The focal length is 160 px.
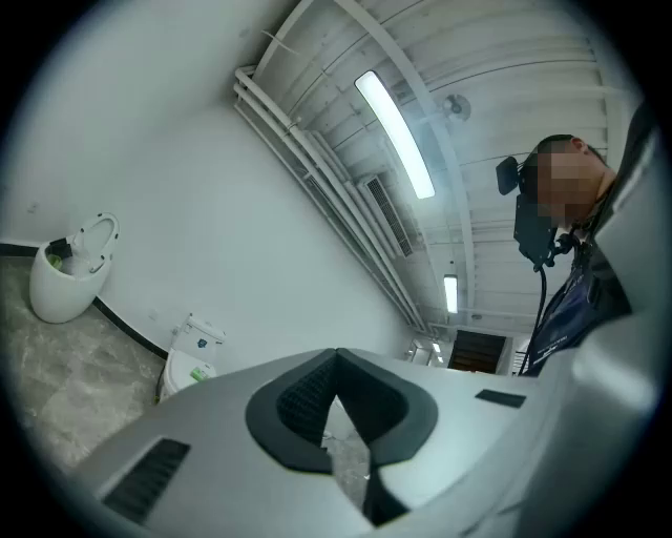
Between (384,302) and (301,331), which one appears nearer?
(301,331)

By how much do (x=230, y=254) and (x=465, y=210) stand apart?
312.5 cm

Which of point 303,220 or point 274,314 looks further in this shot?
point 303,220

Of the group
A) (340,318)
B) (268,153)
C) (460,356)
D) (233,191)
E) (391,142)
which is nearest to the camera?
(391,142)

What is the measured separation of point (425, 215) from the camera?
7.717 ft

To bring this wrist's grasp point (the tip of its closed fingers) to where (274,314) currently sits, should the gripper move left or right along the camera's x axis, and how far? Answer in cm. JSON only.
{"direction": "left", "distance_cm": 92.7}

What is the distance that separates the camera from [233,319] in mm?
1759

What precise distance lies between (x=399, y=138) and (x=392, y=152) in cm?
31.0

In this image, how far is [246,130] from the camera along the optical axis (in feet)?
5.88

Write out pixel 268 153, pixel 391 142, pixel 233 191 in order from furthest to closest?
pixel 268 153
pixel 233 191
pixel 391 142

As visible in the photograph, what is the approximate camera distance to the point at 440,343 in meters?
5.21

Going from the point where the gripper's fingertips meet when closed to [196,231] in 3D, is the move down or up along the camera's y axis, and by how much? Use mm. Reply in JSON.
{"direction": "up", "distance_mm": 475}

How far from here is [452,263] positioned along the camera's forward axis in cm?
275.6

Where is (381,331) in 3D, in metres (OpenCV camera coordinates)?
(1.204, 1.772, 4.107)

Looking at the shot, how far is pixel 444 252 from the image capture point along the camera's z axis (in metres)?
2.69

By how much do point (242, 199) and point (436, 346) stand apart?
24.035 feet

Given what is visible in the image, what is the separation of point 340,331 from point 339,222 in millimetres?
2173

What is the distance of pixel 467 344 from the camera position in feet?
12.96

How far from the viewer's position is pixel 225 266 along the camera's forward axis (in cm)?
172.0

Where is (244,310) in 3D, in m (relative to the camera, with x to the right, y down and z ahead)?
(-1.230, 0.566, 1.860)

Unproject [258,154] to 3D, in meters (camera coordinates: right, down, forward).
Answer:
(-1.210, -1.721, 1.972)

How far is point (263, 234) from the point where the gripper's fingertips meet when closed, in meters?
2.28

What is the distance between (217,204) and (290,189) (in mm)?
1144

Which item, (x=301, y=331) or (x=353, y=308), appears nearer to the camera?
(x=301, y=331)

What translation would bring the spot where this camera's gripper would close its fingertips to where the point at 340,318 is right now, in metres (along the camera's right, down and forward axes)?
(0.046, 0.978, 2.962)

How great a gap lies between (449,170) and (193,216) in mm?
3089

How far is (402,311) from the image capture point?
15.294 feet
